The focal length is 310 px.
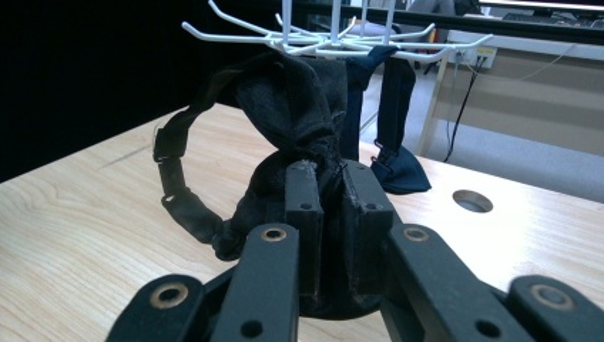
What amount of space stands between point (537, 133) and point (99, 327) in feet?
5.128

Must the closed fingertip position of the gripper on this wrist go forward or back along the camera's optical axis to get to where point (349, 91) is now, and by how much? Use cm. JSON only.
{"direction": "forward", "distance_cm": 7.9}

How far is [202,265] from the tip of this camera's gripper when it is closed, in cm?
23.3

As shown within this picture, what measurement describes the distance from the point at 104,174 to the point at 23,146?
0.757 metres

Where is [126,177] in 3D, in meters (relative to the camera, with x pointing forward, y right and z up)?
(0.421, -0.239, -0.009)

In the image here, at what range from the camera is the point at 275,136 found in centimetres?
11.3

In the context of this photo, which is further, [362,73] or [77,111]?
[77,111]

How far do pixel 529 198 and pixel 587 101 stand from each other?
42.90 inches

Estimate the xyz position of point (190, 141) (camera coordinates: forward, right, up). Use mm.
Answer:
(512, -184, 48)

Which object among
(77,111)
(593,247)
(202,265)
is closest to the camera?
(202,265)

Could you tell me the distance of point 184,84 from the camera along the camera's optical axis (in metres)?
1.377

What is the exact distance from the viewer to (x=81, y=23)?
38.46 inches

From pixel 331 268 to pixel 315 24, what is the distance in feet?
4.392

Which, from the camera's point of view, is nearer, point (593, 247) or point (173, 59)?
point (593, 247)

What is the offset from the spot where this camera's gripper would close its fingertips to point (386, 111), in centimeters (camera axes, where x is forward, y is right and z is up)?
(10.0, 5.0, 4.7)

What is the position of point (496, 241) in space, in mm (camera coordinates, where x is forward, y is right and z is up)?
(345, 219, -80)

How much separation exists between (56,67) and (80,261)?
0.940 metres

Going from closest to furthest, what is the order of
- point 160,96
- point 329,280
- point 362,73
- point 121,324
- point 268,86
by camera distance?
point 121,324
point 329,280
point 268,86
point 362,73
point 160,96

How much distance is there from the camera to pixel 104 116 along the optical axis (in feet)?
3.666

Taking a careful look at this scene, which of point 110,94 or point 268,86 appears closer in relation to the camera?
point 268,86

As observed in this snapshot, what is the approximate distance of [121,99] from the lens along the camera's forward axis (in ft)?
3.796

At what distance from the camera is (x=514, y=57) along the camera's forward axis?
46.34 inches

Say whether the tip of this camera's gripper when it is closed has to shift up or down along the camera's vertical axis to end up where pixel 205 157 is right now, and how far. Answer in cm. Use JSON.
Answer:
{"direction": "up", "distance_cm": 2.7}

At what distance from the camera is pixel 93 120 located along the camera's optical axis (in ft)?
3.561

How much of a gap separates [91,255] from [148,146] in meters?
0.229

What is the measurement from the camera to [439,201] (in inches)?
15.80

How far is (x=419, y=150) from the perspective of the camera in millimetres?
1610
